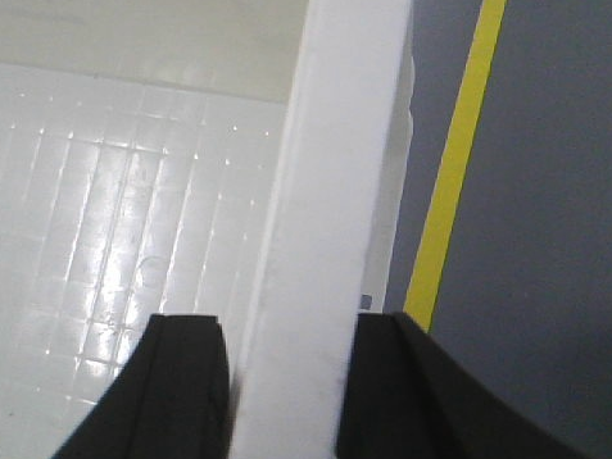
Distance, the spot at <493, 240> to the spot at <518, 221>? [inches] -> Roughly 2.7 inches in a straight line.
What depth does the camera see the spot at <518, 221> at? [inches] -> Its depth is about 51.1 inches.
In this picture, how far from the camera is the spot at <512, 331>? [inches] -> It's 49.8 inches away.
